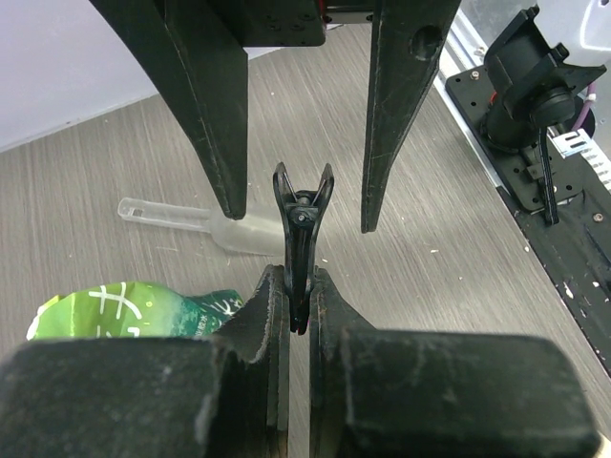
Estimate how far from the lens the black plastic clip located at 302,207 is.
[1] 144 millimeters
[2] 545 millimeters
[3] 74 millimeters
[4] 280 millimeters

1

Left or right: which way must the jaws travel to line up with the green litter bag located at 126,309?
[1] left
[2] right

1

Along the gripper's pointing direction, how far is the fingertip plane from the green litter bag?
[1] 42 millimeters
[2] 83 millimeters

1

